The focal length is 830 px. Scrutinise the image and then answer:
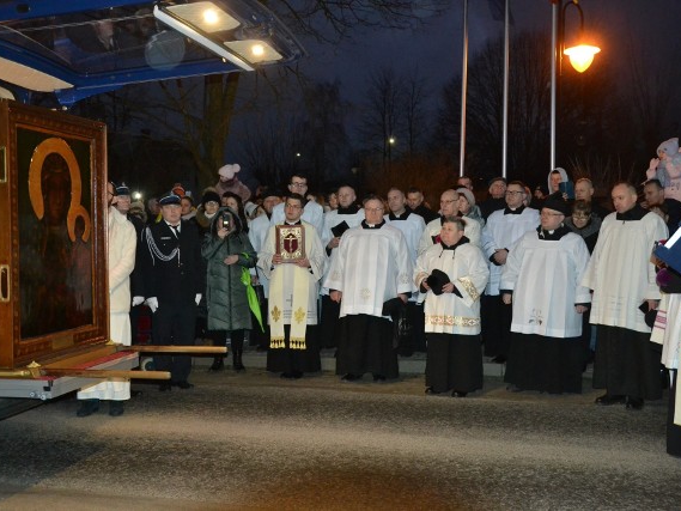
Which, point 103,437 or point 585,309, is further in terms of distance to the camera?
point 585,309

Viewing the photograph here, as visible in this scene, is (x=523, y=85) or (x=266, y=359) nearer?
(x=266, y=359)

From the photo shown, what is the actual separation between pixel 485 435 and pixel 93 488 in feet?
10.6

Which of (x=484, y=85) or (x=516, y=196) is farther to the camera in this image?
(x=484, y=85)

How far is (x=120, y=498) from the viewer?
18.3 ft

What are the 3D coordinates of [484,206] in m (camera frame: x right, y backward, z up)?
(2.00, -11.47, 0.68)

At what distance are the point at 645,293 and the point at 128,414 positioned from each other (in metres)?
5.24

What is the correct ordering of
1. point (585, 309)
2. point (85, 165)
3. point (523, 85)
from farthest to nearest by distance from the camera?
point (523, 85) → point (585, 309) → point (85, 165)

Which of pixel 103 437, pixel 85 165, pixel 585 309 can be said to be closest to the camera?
pixel 85 165

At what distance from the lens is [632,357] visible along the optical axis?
27.0 feet

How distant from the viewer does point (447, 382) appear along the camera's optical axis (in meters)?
8.82

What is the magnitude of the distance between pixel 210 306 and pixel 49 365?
15.8ft

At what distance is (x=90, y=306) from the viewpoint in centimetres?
616

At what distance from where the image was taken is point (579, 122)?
19494mm

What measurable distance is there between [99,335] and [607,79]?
3582 centimetres

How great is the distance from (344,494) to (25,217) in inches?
108

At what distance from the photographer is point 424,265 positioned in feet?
30.0

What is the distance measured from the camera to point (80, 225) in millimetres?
5982

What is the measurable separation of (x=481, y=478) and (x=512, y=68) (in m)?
37.4

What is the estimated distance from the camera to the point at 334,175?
40.7 m

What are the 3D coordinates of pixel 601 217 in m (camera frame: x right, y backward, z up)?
(3.32, -10.47, 0.49)

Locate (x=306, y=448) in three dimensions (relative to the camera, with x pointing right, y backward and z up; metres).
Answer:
(-0.27, -6.67, -1.56)

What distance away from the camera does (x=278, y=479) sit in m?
5.90
